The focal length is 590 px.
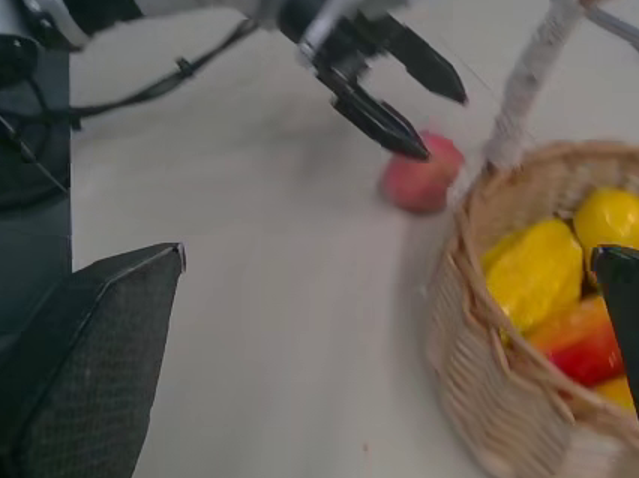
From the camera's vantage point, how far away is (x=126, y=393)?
8.0 centimetres

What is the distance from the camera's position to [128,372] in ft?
0.263

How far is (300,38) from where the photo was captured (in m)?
0.367

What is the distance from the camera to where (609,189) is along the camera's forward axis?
13.41 inches

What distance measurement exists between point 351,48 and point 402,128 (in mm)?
57

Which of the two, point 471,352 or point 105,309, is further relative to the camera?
point 471,352

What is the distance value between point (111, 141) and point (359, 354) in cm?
27.3

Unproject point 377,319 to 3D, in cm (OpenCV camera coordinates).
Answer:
(3.5, 4.8, 35.8)

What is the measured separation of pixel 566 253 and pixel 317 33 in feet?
0.634

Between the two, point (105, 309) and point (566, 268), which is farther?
point (566, 268)

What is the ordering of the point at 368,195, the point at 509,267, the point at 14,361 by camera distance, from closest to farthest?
the point at 14,361, the point at 509,267, the point at 368,195

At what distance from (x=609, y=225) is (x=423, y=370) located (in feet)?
0.441

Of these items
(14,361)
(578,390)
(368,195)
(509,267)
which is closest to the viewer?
(14,361)

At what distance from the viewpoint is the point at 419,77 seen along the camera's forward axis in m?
0.404

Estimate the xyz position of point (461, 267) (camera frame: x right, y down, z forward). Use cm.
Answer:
(6.5, 1.3, 27.1)

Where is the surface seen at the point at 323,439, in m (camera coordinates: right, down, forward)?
(0.002, 0.101, 0.304)

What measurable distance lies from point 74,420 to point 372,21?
1.099ft

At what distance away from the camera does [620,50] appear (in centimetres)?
60.6

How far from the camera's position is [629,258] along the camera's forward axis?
0.088 m

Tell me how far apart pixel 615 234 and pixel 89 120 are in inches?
15.97

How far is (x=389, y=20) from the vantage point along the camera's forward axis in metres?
0.364

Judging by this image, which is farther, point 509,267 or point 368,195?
point 368,195

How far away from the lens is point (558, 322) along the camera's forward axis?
0.297 metres
